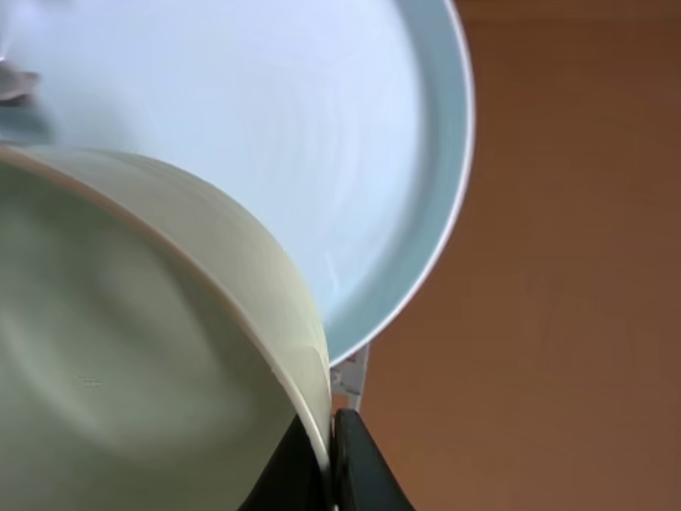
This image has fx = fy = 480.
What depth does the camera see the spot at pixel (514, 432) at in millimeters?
579 mm
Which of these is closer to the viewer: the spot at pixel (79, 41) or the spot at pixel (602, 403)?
the spot at pixel (79, 41)
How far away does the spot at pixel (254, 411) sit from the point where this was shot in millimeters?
134 mm
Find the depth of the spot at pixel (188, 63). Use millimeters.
187 mm
